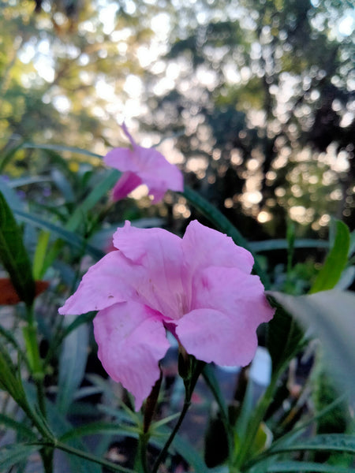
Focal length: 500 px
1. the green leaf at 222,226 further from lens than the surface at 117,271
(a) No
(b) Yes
(b) Yes
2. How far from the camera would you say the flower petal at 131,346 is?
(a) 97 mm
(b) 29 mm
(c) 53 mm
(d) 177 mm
(a) 97 mm
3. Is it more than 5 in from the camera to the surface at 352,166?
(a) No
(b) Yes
(b) Yes
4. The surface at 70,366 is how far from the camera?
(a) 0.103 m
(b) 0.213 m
(b) 0.213 m
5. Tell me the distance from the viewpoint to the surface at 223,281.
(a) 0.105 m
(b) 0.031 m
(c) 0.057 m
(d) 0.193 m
(a) 0.105 m
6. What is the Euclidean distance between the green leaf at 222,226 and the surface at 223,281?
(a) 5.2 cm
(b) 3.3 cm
(a) 5.2 cm
